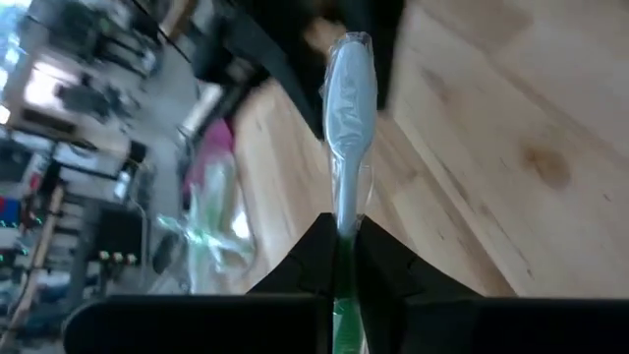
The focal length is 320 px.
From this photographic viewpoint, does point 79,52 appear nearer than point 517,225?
No

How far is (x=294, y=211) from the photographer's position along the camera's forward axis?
38.5 centimetres

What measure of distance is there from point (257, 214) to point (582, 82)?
1.202 ft

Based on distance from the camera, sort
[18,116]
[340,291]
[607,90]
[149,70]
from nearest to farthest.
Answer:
1. [340,291]
2. [607,90]
3. [18,116]
4. [149,70]

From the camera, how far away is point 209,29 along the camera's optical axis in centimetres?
19.2

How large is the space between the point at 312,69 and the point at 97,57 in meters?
5.337

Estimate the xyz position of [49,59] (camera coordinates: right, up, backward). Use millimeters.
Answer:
(-3364, 1516, -3963)

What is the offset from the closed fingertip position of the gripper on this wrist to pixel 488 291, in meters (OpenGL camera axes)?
(0.106, -0.056, -0.103)

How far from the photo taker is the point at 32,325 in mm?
2700

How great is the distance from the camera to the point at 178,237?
56.0 cm

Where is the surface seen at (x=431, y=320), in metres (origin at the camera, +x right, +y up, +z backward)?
(0.017, -0.021, -0.046)

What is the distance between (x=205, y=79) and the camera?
0.698 ft

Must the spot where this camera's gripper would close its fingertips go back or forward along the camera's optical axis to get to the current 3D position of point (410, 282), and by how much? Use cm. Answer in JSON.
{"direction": "back", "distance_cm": 4.6}

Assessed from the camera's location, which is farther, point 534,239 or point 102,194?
point 102,194

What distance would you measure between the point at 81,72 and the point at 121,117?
73.1cm

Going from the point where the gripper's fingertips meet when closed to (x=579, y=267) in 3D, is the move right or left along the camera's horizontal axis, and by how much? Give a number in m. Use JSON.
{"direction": "right", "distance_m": 0.143}

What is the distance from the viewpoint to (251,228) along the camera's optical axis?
0.441 metres

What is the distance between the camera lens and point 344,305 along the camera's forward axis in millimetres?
93

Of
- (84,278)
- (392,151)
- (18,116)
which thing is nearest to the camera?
(392,151)

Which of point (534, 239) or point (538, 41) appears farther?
point (538, 41)

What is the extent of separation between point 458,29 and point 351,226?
27.3 centimetres

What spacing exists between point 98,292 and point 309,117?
3.633m

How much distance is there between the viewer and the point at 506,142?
232 millimetres

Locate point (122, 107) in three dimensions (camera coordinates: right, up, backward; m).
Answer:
(-2.702, 1.004, -4.386)

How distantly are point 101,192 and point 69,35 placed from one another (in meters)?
2.127

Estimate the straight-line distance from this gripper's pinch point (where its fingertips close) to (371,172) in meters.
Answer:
0.212

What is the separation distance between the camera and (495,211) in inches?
8.81
